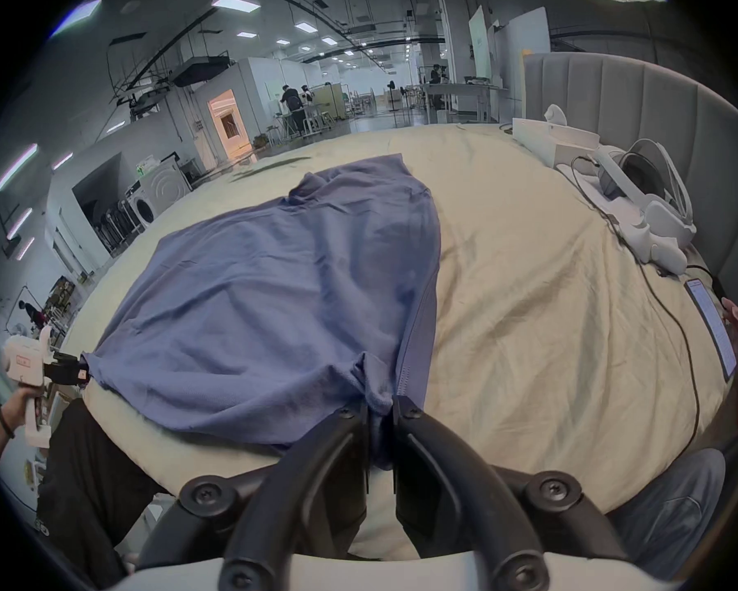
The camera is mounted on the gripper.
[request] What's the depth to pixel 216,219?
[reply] 39.8 cm
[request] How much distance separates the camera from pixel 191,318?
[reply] 20.1 cm
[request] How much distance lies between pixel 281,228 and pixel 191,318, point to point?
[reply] 16.0 cm
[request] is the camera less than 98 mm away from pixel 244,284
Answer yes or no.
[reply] No
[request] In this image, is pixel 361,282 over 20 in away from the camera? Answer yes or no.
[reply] No
